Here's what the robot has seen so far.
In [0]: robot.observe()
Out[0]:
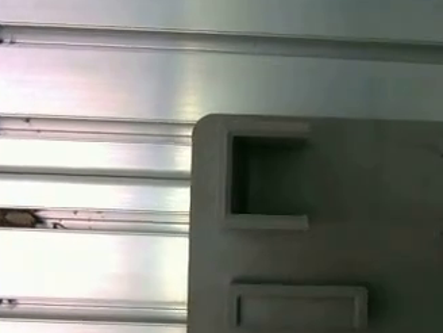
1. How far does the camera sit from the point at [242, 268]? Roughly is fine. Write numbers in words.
Twenty-two centimetres.
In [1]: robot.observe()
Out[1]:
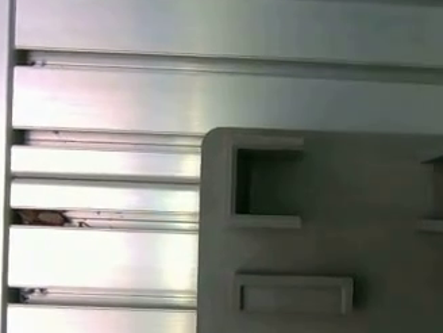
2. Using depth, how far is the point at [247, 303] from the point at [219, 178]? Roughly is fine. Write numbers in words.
Six centimetres.
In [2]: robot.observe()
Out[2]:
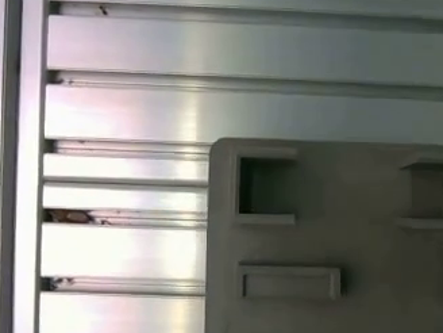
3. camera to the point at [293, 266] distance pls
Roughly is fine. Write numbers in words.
Thirty centimetres.
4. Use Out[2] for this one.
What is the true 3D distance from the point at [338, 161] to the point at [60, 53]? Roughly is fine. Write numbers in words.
Seventeen centimetres.
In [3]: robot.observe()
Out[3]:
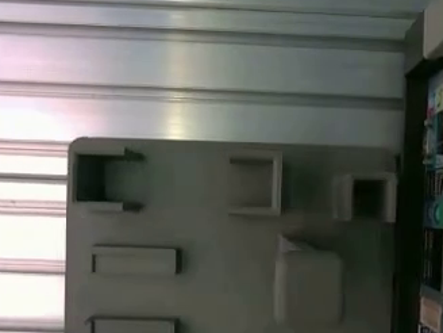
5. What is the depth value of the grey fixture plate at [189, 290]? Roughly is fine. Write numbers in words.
Thirty-five centimetres.
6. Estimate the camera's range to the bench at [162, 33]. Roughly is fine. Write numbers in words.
Thirty-seven centimetres.
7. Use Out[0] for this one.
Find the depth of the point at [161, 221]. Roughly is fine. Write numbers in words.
Twenty-four centimetres.
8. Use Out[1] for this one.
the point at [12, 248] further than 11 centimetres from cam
Yes.
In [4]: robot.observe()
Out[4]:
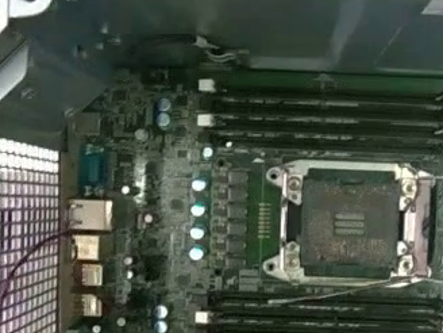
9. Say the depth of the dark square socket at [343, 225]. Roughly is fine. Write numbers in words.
Thirty-two centimetres.
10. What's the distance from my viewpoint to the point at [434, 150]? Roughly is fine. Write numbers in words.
Thirty-two centimetres.
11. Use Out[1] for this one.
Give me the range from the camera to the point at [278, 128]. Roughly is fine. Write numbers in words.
Twenty-seven centimetres.
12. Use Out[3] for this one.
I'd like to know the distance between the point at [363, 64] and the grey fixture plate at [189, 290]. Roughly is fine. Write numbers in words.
Nineteen centimetres.
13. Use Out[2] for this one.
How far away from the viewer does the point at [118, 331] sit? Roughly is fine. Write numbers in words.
Thirty-one centimetres.
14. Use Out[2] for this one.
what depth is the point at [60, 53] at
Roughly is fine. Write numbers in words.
Thirty-two centimetres.
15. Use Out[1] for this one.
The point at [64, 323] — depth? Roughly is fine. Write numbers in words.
Twenty-seven centimetres.
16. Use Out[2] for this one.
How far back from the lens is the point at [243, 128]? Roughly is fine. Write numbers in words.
Thirty-one centimetres.
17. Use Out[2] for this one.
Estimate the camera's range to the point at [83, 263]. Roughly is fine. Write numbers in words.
Thirty-one centimetres.
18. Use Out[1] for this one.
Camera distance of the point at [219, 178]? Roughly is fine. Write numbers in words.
Twenty-six centimetres.
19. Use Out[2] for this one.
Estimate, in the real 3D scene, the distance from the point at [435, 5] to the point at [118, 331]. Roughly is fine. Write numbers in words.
Twenty-six centimetres.
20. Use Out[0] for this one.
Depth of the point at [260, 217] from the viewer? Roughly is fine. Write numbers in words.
Nineteen centimetres.
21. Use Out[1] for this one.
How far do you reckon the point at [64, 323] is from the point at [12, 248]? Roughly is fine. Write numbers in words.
Five centimetres.
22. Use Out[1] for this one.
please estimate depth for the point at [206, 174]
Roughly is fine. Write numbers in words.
Twenty-six centimetres.
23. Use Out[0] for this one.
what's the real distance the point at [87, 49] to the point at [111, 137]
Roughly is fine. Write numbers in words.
Four centimetres.
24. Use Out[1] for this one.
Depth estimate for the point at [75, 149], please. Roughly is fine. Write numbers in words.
Twenty-eight centimetres.
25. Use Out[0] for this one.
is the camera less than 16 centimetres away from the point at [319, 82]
No.
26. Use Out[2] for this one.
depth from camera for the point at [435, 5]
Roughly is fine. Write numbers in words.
Thirty-one centimetres.
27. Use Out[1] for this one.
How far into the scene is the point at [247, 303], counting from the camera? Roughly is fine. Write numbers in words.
Twenty-five centimetres.
